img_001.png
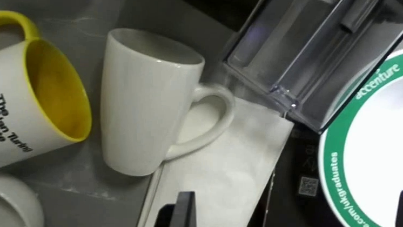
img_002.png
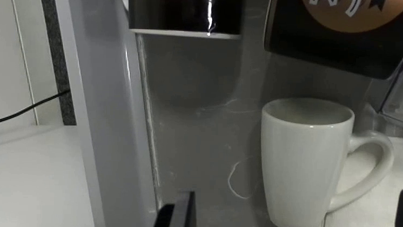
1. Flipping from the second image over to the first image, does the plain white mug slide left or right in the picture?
Left.
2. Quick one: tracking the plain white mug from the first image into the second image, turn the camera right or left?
Right.
